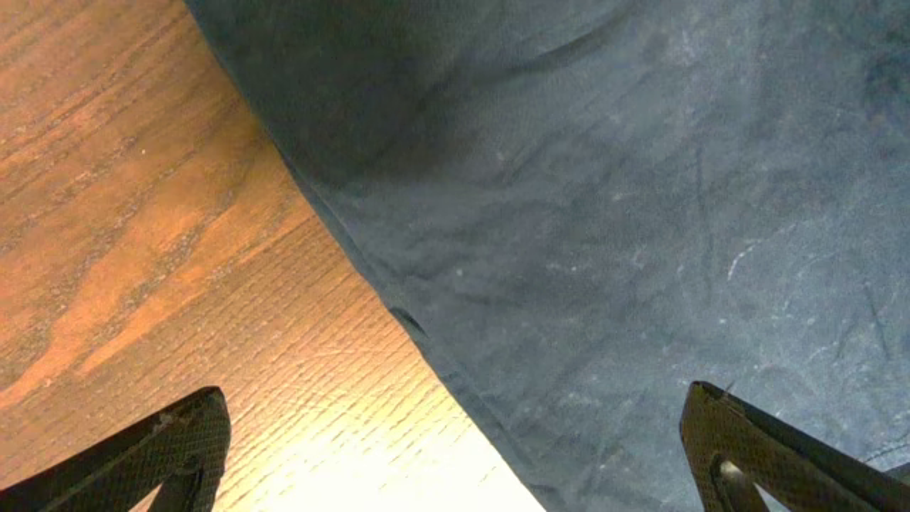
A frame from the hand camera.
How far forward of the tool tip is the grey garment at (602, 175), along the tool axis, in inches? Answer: Along the tool axis, the grey garment at (602, 175) sits beyond the tool tip by 5.3 inches.
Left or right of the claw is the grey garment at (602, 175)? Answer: The grey garment at (602, 175) is positioned to the gripper's right.
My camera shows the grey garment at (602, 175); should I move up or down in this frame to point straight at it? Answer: In the camera picture, the vertical way to aim at the grey garment at (602, 175) is up.
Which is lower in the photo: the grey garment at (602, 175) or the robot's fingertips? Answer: The robot's fingertips are lower in the photo.
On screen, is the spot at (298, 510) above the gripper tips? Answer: No.
